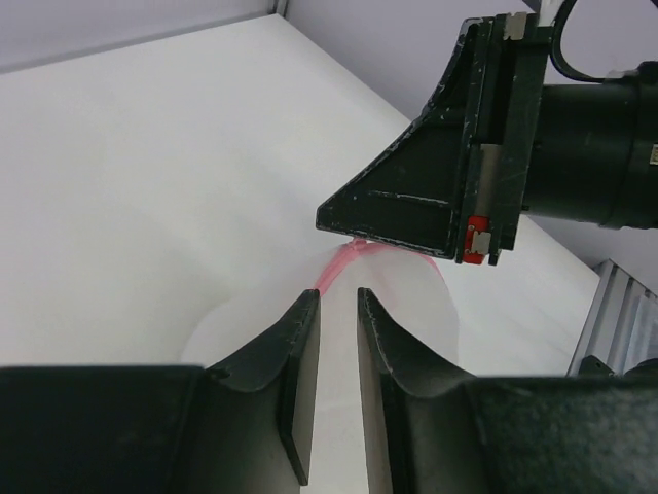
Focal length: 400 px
How far from the camera would you say the surface at (394, 210) is in centimetres? Number only.
Answer:
19.8
In this image, is the surface at (590, 269) over 33 cm away from the camera? Write 1 for yes and 0 for no.
Answer:
1
In three-dimensional space, how far apart are the surface at (8, 355) and the surface at (376, 217) in centimetres? Number only.
Answer:
30.3
